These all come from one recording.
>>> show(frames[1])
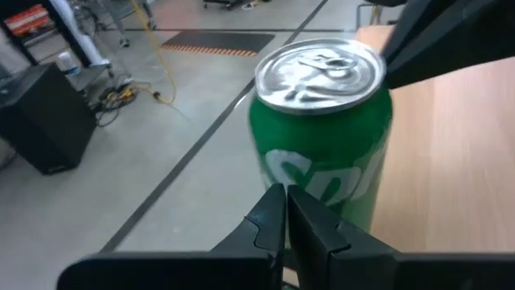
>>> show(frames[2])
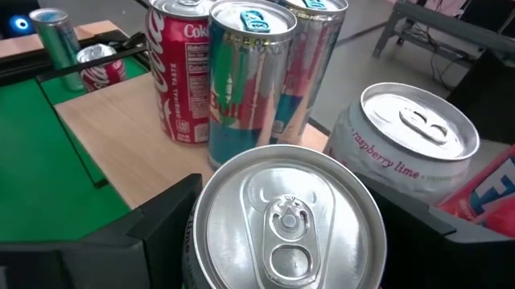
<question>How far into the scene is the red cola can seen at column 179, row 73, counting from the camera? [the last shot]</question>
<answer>Approximately 0.19m.</answer>
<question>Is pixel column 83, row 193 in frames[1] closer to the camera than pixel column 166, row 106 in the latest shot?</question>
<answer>No.</answer>
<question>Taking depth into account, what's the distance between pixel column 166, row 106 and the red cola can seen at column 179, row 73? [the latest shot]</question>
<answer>Approximately 0.04m.</answer>
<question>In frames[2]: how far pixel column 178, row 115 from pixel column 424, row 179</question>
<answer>Approximately 0.18m.</answer>
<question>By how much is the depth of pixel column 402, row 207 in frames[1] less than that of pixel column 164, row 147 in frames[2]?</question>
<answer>0.05m.</answer>
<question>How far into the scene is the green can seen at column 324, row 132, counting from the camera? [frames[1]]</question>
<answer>Approximately 0.10m.</answer>
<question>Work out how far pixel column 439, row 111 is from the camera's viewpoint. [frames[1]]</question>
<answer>Approximately 0.25m.</answer>
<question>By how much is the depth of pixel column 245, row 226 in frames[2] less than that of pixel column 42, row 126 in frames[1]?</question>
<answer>1.62m.</answer>
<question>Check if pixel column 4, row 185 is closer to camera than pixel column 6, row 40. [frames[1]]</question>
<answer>Yes.</answer>
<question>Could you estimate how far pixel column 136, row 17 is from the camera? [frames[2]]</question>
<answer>Approximately 2.42m.</answer>
